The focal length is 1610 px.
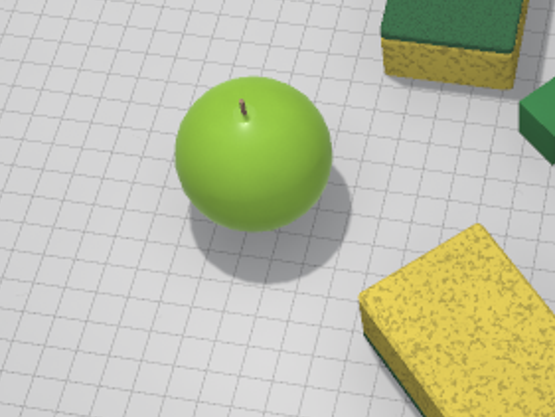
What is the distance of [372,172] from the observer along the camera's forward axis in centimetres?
82.7

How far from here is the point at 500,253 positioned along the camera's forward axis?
74.8cm

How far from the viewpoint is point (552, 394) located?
2.322 feet

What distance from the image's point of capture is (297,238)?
0.812 m

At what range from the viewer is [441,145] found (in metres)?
0.831

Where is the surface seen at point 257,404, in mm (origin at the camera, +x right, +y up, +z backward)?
(-9, -92, -768)

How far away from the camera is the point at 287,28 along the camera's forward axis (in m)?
0.882

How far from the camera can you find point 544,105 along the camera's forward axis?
2.638 ft

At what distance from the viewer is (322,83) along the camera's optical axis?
86.0 cm

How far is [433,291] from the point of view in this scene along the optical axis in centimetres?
74.2
